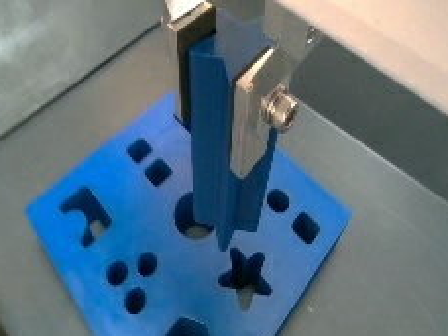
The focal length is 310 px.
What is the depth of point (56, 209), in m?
0.30
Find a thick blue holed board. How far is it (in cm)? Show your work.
Pixel: (112, 228)
Edge pixels: (51, 186), (275, 331)
Apparent size = √((275 - 51)² + (331 - 186)²) = 267 px
Actual size ≈ 23.8 cm
Distance = focal length × actual size / apparent size = 310 × 23.8 / 267 = 27.6 cm
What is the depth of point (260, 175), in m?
0.17
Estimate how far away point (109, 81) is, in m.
0.46
